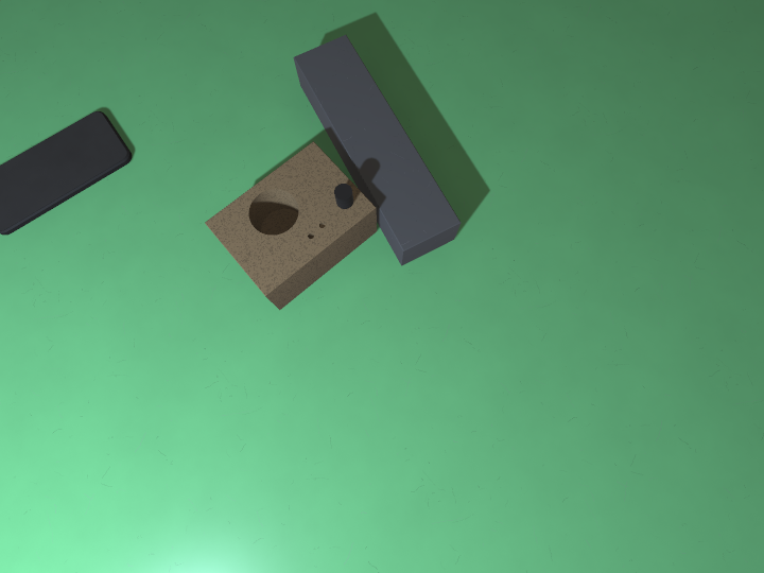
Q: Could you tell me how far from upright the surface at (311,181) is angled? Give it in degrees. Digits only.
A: 90
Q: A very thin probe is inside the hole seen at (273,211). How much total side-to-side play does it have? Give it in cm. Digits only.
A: 4
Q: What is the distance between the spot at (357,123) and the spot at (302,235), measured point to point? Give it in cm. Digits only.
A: 13
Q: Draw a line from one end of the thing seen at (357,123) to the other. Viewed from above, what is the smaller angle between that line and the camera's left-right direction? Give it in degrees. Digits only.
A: 62
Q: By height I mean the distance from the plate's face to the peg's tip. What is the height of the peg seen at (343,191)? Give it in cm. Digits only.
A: 2
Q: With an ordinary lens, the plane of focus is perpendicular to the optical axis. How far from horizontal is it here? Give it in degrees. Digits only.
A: 15
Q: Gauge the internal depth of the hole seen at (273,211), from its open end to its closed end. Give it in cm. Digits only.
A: 4
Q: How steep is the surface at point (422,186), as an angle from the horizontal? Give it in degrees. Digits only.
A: 0
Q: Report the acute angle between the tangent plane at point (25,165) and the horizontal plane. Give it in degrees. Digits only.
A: 0
